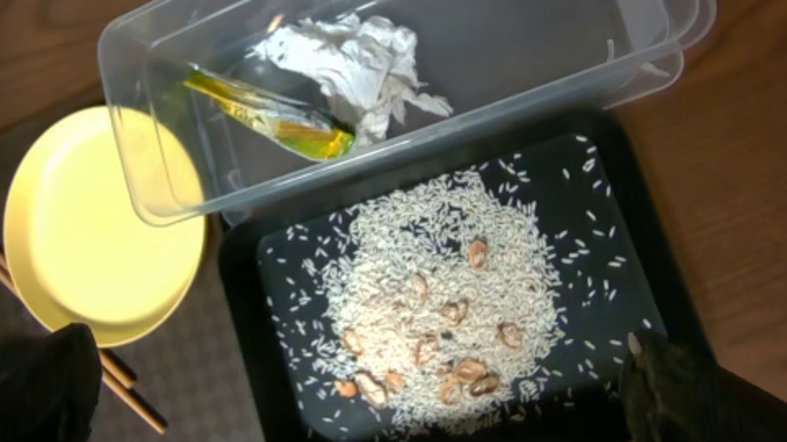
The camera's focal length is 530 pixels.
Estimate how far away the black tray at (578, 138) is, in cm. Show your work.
Real size ≈ 28.6 cm
Edge pixels: (247, 372), (672, 257)
Apparent size = √((672 - 247)² + (372 - 257)²) = 440 px
Distance from the camera = focal length · real size / apparent size = 530 · 28.6 / 440 = 34.5 cm
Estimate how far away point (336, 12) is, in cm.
38.5
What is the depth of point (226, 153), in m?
0.403
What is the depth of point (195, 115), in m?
0.400
